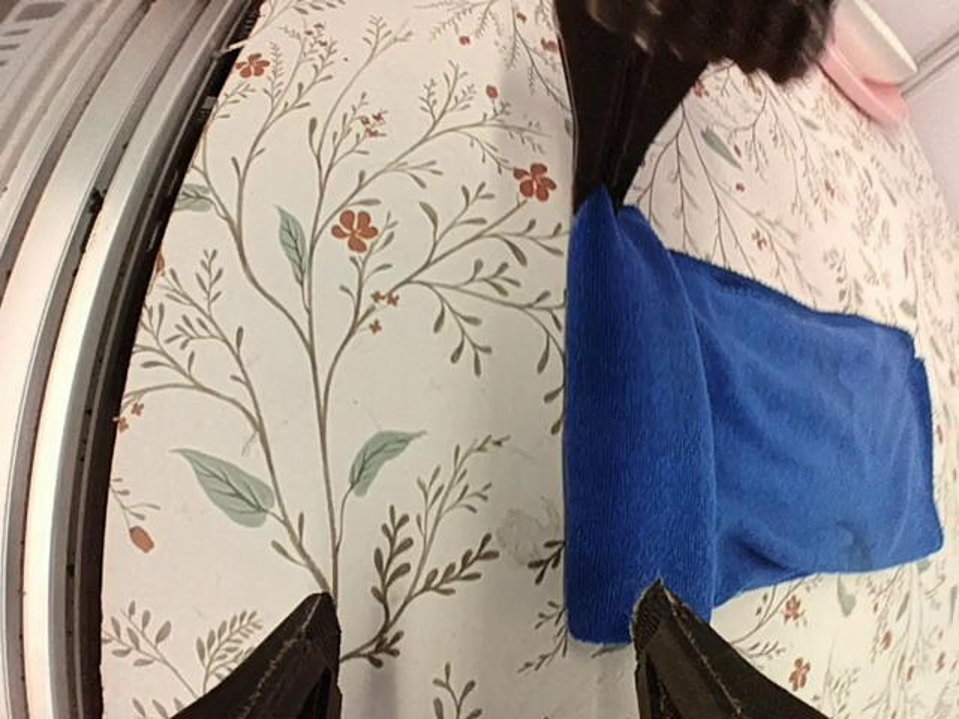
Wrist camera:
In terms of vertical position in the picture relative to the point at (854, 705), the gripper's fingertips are further up.
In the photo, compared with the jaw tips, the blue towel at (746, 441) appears higher.
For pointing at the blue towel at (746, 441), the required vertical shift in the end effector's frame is down.
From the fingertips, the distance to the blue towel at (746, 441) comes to 13.8cm.
